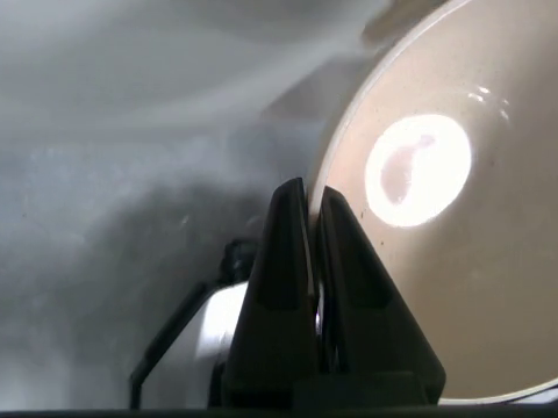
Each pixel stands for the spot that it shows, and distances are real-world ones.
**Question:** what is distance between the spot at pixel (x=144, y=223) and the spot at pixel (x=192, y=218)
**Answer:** 8.4 centimeters

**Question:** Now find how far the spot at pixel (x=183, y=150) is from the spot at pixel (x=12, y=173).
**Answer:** 27.3 centimeters

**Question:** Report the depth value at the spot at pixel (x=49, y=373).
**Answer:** 63.0 centimeters

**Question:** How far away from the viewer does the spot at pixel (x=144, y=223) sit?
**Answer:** 67.9 centimeters

